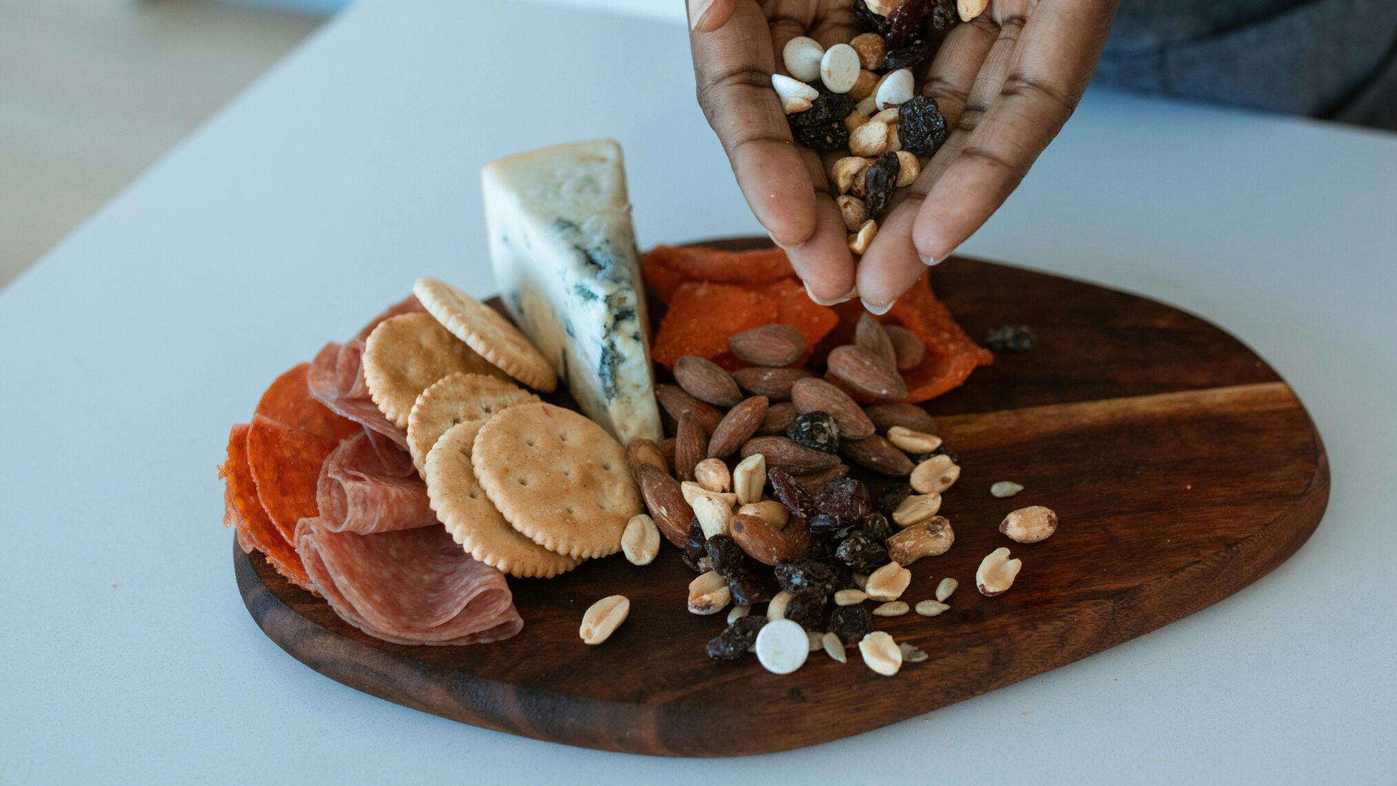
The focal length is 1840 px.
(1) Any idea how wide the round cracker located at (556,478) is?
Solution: 52 mm wide.
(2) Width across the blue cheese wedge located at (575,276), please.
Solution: Probably around 44 mm.
